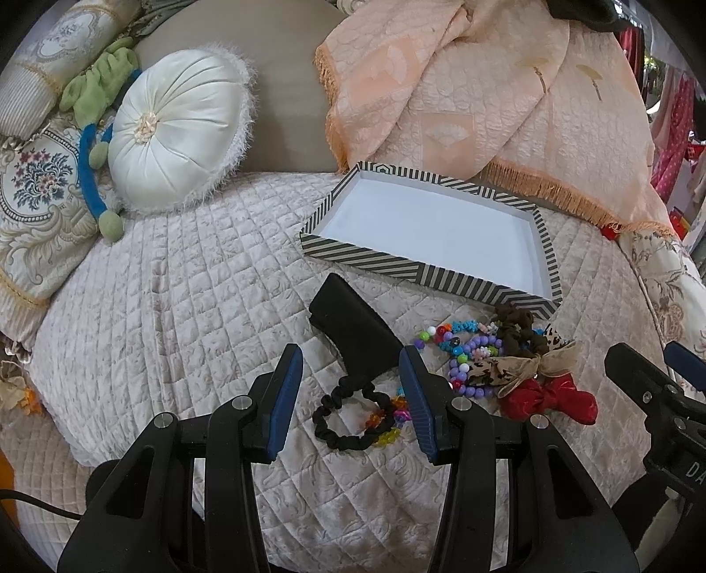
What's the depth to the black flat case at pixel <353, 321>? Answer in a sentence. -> The image puts the black flat case at pixel <353, 321> at a depth of 237 mm.
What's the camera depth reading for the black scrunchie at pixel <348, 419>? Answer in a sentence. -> The black scrunchie at pixel <348, 419> is at a depth of 209 mm.
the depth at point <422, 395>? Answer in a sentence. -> Point <422, 395> sits 84 mm from the camera.
